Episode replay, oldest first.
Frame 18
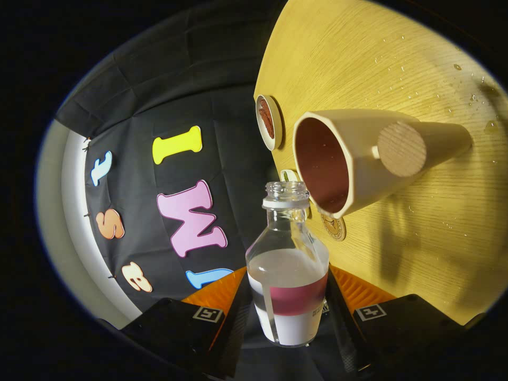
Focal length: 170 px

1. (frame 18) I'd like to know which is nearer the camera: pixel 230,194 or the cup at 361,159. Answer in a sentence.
The cup at 361,159 sits closer.
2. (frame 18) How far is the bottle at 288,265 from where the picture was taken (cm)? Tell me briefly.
9.7 cm.
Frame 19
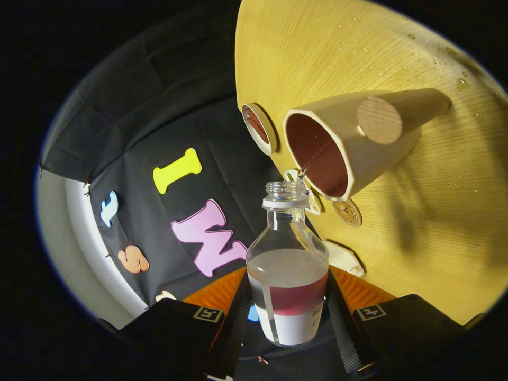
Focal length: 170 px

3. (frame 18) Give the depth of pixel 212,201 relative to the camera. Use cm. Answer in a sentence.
The depth is 78.3 cm.
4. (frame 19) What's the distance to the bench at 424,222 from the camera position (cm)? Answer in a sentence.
The depth is 15.4 cm.
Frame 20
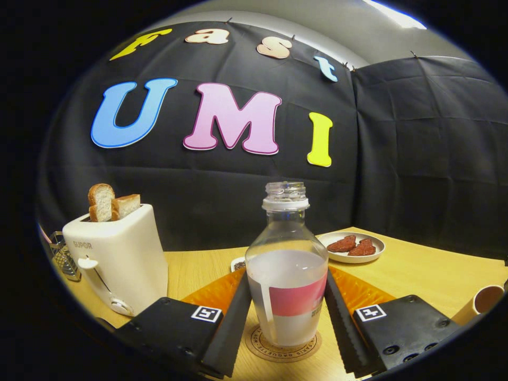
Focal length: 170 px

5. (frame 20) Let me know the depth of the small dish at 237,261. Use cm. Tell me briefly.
Somewhere near 37.4 cm.
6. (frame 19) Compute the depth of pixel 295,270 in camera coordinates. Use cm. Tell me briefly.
About 9.5 cm from the camera.
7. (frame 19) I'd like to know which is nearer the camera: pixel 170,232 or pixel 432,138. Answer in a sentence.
I'd say pixel 432,138.
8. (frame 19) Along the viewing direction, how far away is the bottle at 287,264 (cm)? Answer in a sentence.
It's 9.8 cm away.
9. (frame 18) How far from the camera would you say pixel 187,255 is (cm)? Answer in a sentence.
Pixel 187,255 sits about 75.7 cm away.
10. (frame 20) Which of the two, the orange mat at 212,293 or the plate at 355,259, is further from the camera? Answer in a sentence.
The plate is the farther one.
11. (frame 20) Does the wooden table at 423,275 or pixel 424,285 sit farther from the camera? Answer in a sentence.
The wooden table at 423,275 is further away.
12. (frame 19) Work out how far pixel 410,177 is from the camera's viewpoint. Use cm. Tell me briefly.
Maybe 15.7 cm.
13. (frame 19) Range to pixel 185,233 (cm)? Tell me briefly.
79.9 cm.
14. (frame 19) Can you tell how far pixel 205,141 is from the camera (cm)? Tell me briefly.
86.7 cm or so.
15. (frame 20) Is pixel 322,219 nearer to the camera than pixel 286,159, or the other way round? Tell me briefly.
Looks like pixel 286,159.
